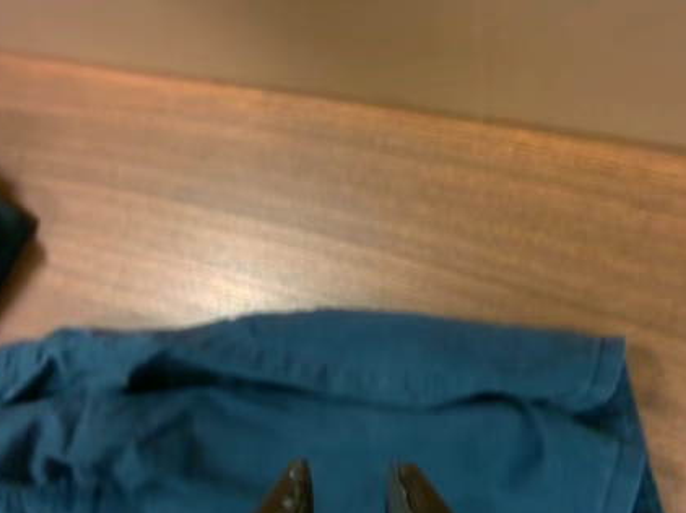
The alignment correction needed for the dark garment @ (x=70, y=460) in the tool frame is 15.6 centimetres to the left and 12.8 centimetres down.
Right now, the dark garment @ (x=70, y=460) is 24.8 centimetres from the gripper tips.
